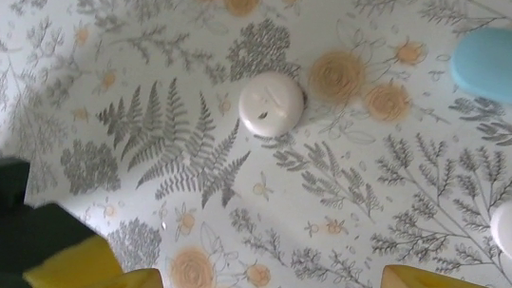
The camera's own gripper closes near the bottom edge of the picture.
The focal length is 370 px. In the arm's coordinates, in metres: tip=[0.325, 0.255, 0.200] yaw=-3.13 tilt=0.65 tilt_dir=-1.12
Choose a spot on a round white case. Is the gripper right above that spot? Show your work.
Round white case: at (272, 104)
Where the gripper would land: (348, 225)
Gap right in the image ~ -0.049 m
Gap up in the image ~ 0.088 m
Image right, in the arm's axes = (cos(yaw), sin(yaw)) = (cos(-3.13), sin(-3.13)) = (-1.000, -0.012)
Image up, in the arm's axes = (-sin(yaw), cos(yaw)) = (0.012, -1.000)
Move = gap right * image right + gap up * image up = -0.049 * (-1.000, -0.012) + 0.088 * (0.012, -1.000) = (0.050, -0.087) m
Target = tip + move = (0.325, 0.255) + (0.050, -0.087) = (0.375, 0.168) m
Length of the move = sqrt(0.050**2 + (-0.087)**2) = 0.100 m
Lined up (within 0.02 m)? 0.100 >= 0.02, so no
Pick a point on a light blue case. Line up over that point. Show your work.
Light blue case: at (504, 64)
Where the gripper would land: (348, 225)
Gap right in the image ~ 0.101 m
Gap up in the image ~ 0.098 m
Image right, in the arm's axes = (cos(yaw), sin(yaw)) = (cos(-3.13), sin(-3.13)) = (-1.000, -0.012)
Image up, in the arm's axes = (-sin(yaw), cos(yaw)) = (0.012, -1.000)
Move = gap right * image right + gap up * image up = 0.101 * (-1.000, -0.012) + 0.098 * (0.012, -1.000) = (-0.100, -0.099) m
Target = tip + move = (0.325, 0.255) + (-0.100, -0.099) = (0.225, 0.156) m
Length of the move = sqrt((-0.100)**2 + (-0.099)**2) = 0.141 m
Lined up before moving (within 0.02 m)? 0.141 >= 0.02, so no
